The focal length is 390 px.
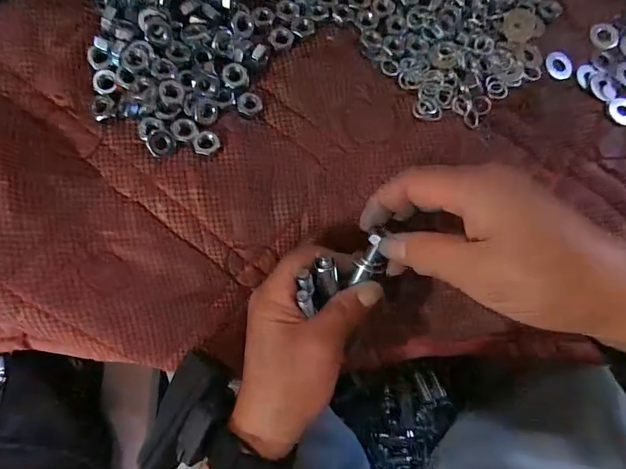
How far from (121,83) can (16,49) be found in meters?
0.074

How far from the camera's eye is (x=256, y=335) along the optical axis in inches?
8.79

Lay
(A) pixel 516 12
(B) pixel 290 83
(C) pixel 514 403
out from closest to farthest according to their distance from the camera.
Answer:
(B) pixel 290 83
(A) pixel 516 12
(C) pixel 514 403

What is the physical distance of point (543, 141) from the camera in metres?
0.285

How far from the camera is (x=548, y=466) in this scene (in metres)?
0.326

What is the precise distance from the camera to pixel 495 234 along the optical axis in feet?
0.605

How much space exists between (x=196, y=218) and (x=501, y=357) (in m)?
0.298

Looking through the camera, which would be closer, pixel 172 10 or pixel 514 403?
pixel 172 10

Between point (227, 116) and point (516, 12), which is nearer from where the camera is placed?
point (227, 116)

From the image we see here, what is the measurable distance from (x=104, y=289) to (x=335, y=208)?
0.188 meters

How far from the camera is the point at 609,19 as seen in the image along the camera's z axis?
12.26 inches

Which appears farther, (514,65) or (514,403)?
(514,403)

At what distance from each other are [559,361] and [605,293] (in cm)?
19.6

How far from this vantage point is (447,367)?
39.0 cm

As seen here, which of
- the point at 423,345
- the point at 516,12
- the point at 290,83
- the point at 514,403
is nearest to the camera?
the point at 290,83

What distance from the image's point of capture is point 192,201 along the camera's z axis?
240mm

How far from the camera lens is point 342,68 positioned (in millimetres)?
271

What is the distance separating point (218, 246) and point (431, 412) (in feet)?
0.908

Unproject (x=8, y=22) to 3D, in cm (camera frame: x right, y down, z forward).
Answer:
(-19.6, -13.6, 23.4)

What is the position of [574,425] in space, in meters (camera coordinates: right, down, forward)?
(0.201, 0.148, 0.318)

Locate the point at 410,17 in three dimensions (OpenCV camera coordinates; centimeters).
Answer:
(6.9, -15.6, 28.4)

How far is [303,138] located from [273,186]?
0.039 meters

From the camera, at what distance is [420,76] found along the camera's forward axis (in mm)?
277
